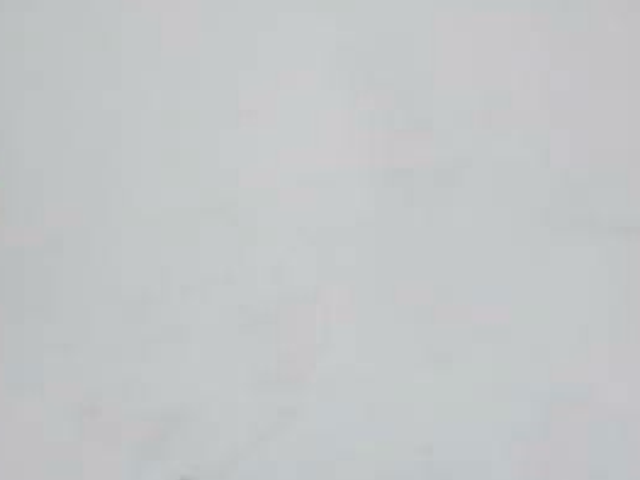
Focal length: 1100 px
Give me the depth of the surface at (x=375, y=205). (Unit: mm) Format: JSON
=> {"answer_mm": 348}
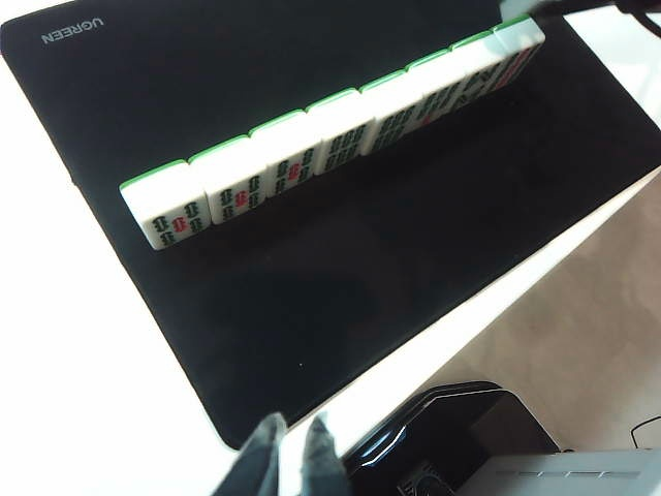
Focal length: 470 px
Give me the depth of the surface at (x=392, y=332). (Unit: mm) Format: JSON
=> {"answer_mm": 261}
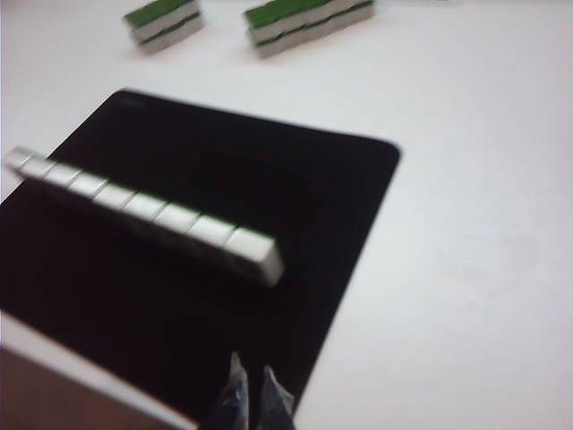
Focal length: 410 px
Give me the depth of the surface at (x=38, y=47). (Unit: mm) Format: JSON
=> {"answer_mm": 620}
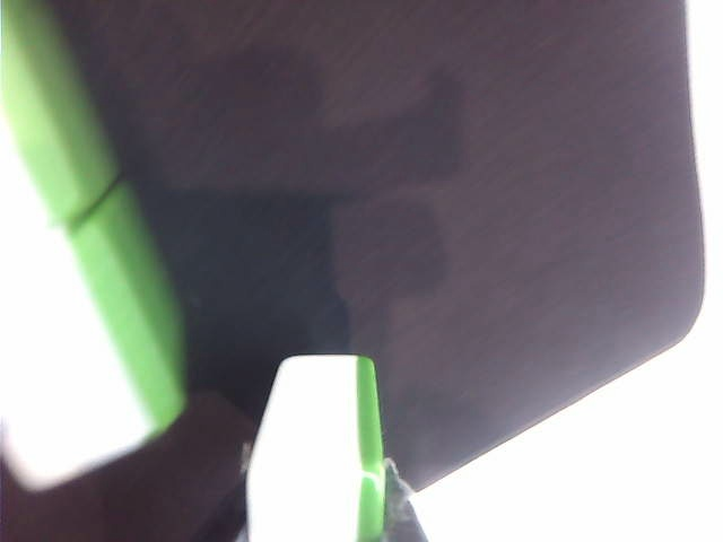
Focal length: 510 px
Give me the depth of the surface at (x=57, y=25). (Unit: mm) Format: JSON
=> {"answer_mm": 93}
